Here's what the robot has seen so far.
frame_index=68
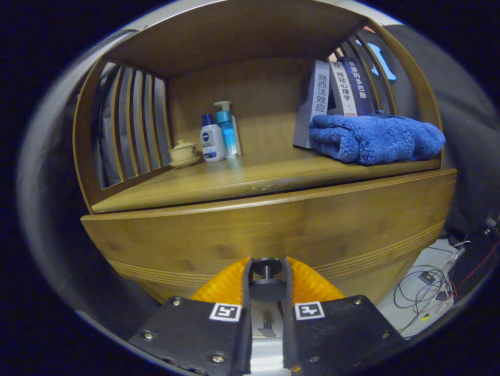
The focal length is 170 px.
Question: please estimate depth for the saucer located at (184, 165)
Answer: About 41 cm from the camera.

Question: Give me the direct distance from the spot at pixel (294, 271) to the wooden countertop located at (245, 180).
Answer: Estimated: 10 cm.

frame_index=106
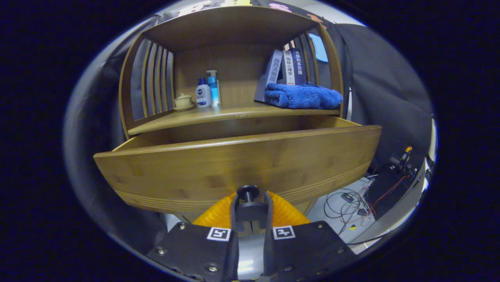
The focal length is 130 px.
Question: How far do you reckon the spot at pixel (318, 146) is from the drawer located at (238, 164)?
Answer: Roughly 9 cm.

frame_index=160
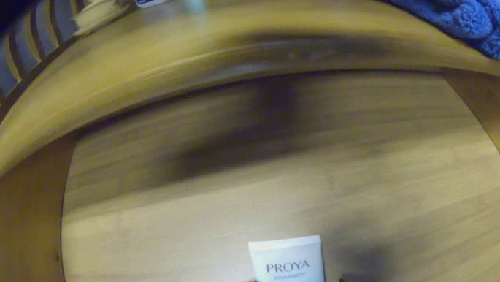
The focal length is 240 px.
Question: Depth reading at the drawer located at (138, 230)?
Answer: It's 17 cm away.

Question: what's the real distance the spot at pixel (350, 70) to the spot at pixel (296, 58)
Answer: Somewhere around 20 cm.

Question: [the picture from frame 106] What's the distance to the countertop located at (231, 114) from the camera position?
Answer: Roughly 23 cm from the viewpoint.

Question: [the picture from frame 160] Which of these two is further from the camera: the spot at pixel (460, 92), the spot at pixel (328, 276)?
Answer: I think the spot at pixel (460, 92).

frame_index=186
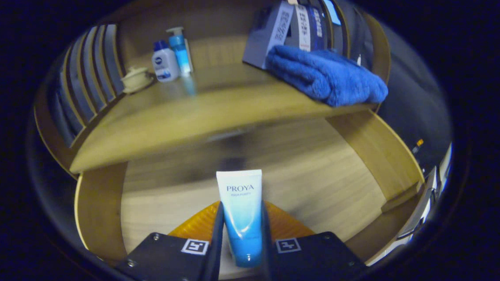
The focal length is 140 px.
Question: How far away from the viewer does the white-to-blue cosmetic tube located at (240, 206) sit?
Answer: 12 cm or so.

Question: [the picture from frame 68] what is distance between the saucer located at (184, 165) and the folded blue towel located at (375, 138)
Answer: 41 cm

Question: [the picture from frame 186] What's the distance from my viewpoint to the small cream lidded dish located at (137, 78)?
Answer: Close to 23 cm.

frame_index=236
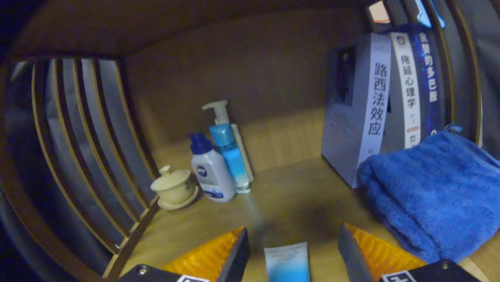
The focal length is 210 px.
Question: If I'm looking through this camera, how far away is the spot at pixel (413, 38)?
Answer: Its depth is about 19 cm.

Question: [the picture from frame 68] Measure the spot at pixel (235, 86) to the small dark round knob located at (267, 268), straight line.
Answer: About 52 cm.

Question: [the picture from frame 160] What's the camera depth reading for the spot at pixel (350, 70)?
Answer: 25 cm from the camera.

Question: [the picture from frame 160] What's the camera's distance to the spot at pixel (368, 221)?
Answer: I'd estimate 15 cm.

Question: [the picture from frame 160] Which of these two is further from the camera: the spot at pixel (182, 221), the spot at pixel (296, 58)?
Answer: The spot at pixel (182, 221) is more distant.

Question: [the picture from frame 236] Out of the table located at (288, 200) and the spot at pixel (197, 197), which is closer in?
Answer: That would be the table located at (288, 200).

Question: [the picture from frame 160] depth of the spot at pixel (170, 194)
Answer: It's about 19 cm away.

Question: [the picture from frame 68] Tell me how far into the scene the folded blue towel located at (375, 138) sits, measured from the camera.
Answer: It's about 13 cm away.

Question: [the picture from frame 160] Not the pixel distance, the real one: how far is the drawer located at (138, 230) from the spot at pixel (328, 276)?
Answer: About 16 cm.

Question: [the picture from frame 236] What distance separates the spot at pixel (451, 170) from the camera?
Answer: Somewhere near 14 cm.

